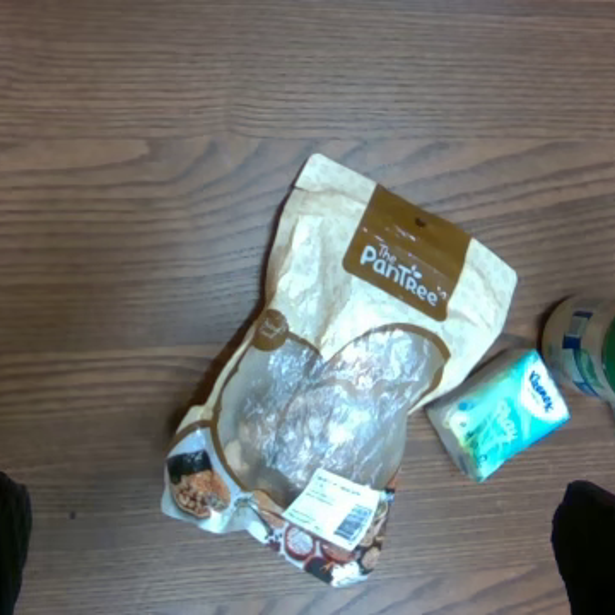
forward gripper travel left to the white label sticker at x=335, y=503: 15.7 centimeters
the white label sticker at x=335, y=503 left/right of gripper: Right
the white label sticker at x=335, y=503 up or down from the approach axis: Down
